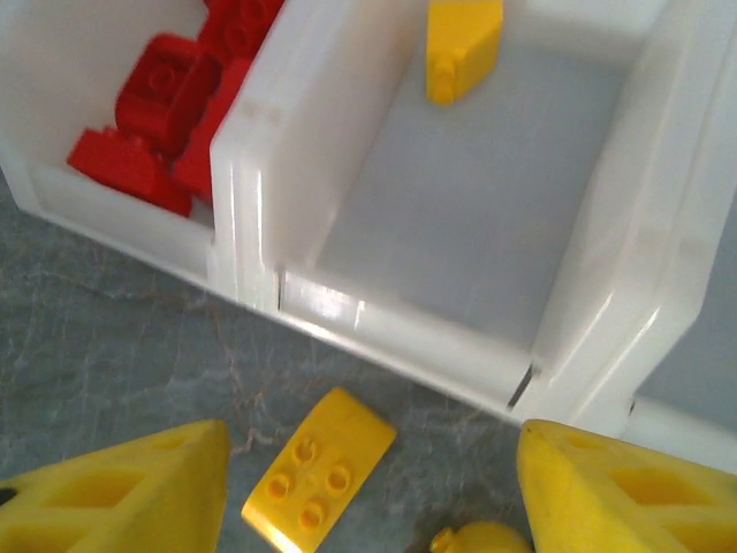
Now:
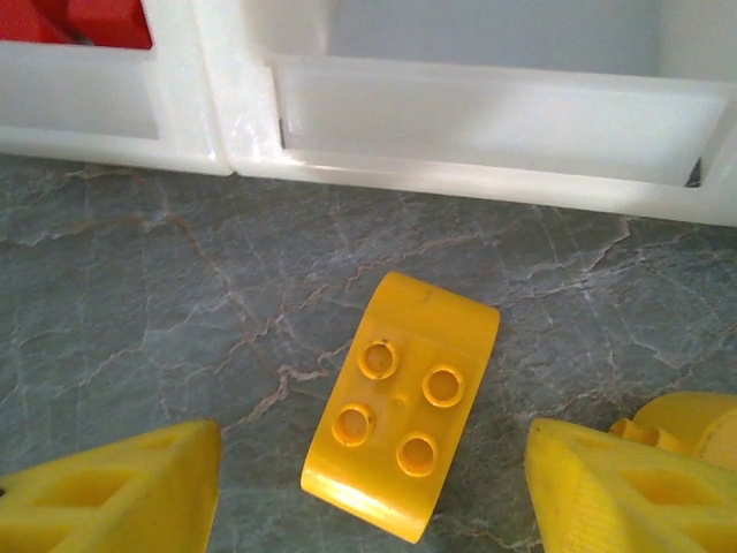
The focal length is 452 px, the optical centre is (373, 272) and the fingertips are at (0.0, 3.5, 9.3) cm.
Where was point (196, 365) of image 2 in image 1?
[198, 412]
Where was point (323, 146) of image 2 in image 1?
[302, 316]
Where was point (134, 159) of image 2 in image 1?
[189, 281]
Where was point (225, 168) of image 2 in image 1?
[241, 305]
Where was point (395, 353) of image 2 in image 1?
[316, 449]
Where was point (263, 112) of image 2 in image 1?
[269, 292]
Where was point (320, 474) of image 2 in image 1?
[253, 511]
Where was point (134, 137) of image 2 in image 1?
[192, 272]
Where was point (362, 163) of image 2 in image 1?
[323, 331]
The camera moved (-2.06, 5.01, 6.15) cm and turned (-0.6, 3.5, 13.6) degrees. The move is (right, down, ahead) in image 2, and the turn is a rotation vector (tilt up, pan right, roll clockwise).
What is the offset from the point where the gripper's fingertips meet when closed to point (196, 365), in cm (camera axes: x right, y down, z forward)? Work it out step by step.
In image 1: (198, 412)
Lens distortion: small
With the camera's turn undone = (198, 412) rotated by (0.6, -3.5, -13.6) degrees = (205, 451)
Shift in y = 451 - 365 = 86 px
Pixels from centre = 451 - 272 = 179 px
Depth = (focal length * move down - pixels from centre * move ahead) / shift = (452 * 5.01 - 179 * 6.15) / 86 = (2264.52 - 1100.85) / 86 = 1163.67 / 86 = 13.5 cm
Right of the camera = (x - centre x) * depth / focal length = (196 - 373) * 13.5 / 452 = -5.3 cm
Down from the camera = (y - centre y) * depth / focal length = (365 - 272) * 13.5 / 452 = 2.8 cm
Offset = (right, down, depth) - fingertips = (-5.3, 2.8, 13.5) - (0.0, 3.5, 9.3) = (-5.3, -0.7, 4.2) cm
Is that point where the fingertips would close? no
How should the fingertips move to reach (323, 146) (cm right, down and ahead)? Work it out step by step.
In image 1: (302, 316)
Lens distortion: small
With the camera's turn undone = (302, 316) rotated by (0.6, -3.5, -13.6) degrees = (286, 331)
Shift in y = 331 - 146 = 185 px
Pixels from centre = 331 - 272 = 59 px
Depth = (focal length * move down - pixels from centre * move ahead) / shift = (452 * 5.01 - 59 * 6.15) / 185 = (2264.52 - 362.85) / 185 = 1901.67 / 185 = 10.3 cm
Right of the camera = (x - centre x) * depth / focal length = (323 - 373) * 10.3 / 452 = -1.1 cm
Down from the camera = (y - centre y) * depth / focal length = (146 - 272) * 10.3 / 452 = -2.9 cm
Offset = (right, down, depth) - fingertips = (-1.1, -2.9, 10.3) - (0.0, 3.5, 9.3) = (-1.1, -6.4, 1.0) cm
Is that point where the fingertips would close? no
